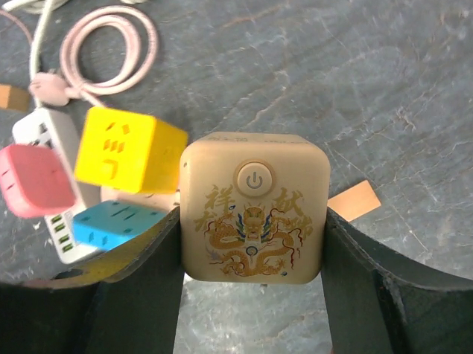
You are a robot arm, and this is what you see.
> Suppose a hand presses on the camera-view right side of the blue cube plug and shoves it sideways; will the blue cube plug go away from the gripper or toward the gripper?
Away from the gripper.
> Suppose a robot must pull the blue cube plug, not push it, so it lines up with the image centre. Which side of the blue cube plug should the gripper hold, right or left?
Right.
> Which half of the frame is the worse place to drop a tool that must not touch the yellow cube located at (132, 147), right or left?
Left.
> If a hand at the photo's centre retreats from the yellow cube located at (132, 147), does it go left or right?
Right.
